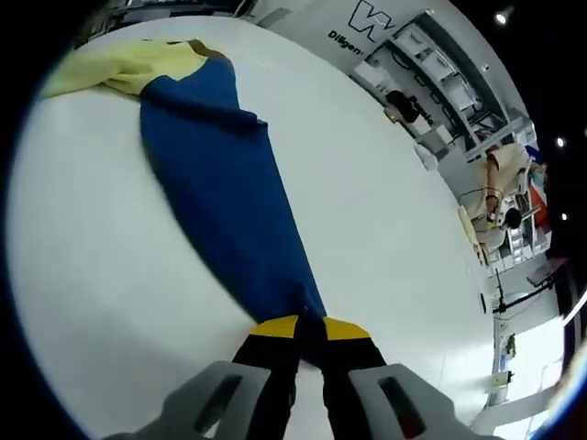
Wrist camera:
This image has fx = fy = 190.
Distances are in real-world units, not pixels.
I'd like to know the distance between the spot at pixel (159, 280) and the spot at pixel (428, 337). A rough figure will do. Reply in plain English. The spot at pixel (159, 280) and the spot at pixel (428, 337) sit about 303 mm from each other.
Report the depth value at the spot at pixel (292, 177). A rough figure will do. Reply in plain English. Along the camera's viewing axis, the spot at pixel (292, 177) is 173 mm out.
Find the depth of the spot at pixel (233, 132). A rough figure will do. Reply in plain English. The camera is separated from the spot at pixel (233, 132) by 148 mm.
Which is the more distant of the spot at pixel (159, 280) and the spot at pixel (428, 337)? Reply in plain English. Between the spot at pixel (159, 280) and the spot at pixel (428, 337), the greater distance from the camera belongs to the spot at pixel (428, 337).
Give me the depth of the spot at pixel (370, 181). A rough figure will do. Reply in plain English. The spot at pixel (370, 181) has a depth from the camera of 258 mm.
Which has the larger distance to the camera, the spot at pixel (300, 255) or the spot at pixel (415, 184)? Reply in plain English. When the spot at pixel (300, 255) and the spot at pixel (415, 184) are compared by camera distance, the farther is the spot at pixel (415, 184).
What's the straight distance from the spot at pixel (233, 132) over to the spot at pixel (415, 184)? A rough figure will do. Reply in plain English. The spot at pixel (415, 184) lies at a distance from the spot at pixel (233, 132) of about 414 mm.
